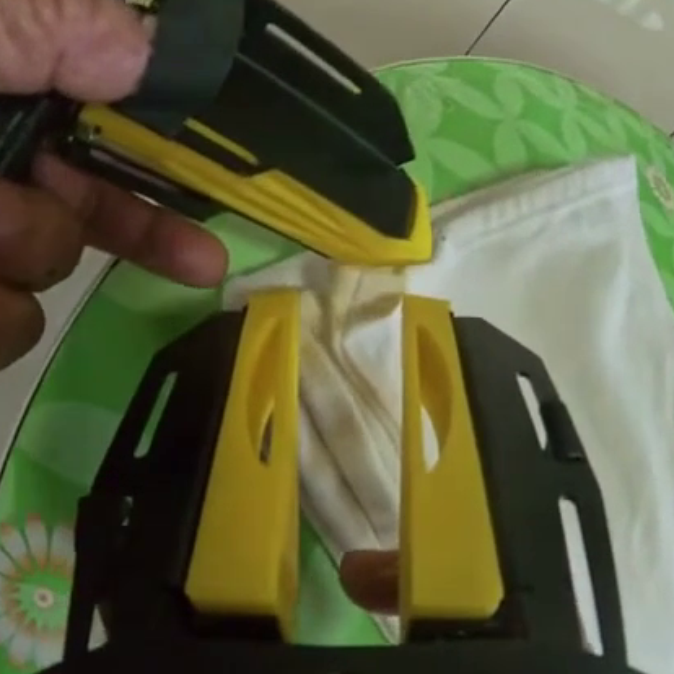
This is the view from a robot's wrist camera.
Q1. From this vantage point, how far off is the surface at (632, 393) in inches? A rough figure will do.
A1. 9

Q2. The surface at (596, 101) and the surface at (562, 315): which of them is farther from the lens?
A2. surface at (596, 101)

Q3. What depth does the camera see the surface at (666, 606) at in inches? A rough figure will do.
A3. 8

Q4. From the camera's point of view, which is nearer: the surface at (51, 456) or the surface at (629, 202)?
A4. surface at (51, 456)

